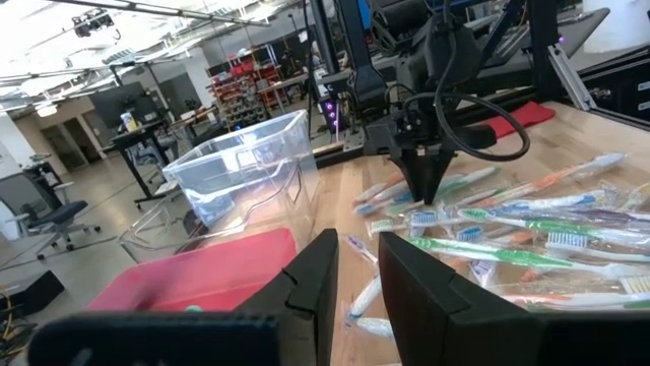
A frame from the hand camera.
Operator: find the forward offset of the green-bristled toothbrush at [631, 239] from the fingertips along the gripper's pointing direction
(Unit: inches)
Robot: 4.5
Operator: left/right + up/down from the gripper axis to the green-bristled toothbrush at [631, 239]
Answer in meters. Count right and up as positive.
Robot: [+0.210, -0.062]
